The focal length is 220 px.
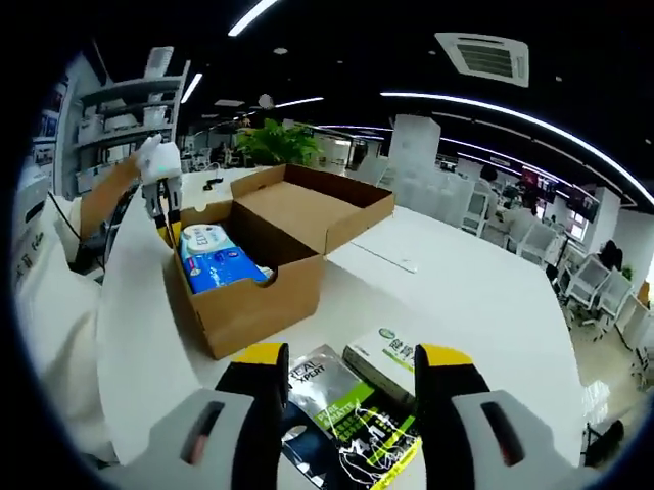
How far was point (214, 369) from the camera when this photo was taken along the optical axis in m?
0.172

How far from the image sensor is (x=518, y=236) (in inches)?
71.63

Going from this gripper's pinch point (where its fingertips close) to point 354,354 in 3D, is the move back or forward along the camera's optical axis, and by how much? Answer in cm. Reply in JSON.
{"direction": "forward", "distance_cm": 8.0}

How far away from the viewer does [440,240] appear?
2.269ft

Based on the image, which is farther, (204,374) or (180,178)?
(180,178)

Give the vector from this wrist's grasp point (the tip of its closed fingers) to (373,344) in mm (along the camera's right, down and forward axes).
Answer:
(19, 50, 91)

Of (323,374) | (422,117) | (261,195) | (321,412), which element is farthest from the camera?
(422,117)

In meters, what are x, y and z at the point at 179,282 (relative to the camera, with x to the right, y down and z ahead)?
(-0.277, 0.056, 0.277)

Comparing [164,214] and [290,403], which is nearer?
[290,403]

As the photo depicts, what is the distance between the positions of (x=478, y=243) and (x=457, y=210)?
266mm

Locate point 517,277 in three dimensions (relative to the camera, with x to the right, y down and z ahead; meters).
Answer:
(0.545, 0.089, 0.517)

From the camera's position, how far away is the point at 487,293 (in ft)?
1.332

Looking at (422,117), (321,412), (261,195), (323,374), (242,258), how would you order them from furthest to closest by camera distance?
(422,117) → (261,195) → (242,258) → (323,374) → (321,412)

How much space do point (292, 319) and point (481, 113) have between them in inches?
186.97

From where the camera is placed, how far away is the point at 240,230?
39.8 centimetres

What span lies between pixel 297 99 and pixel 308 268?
5459 mm

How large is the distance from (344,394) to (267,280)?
0.140 metres

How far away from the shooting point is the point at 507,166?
3.851 metres

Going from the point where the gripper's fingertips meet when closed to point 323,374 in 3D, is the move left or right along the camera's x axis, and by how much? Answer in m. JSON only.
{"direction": "left", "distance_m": 0.034}

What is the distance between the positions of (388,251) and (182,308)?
17.96 inches

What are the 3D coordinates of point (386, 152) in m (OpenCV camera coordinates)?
(1.043, -2.441, 4.992)

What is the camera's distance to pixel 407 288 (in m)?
0.386

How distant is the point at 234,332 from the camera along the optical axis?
0.188 meters

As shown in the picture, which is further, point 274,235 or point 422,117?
point 422,117

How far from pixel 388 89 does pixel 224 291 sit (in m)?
4.262

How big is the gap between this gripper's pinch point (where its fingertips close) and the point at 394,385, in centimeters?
9.8

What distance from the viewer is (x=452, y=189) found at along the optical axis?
0.977m
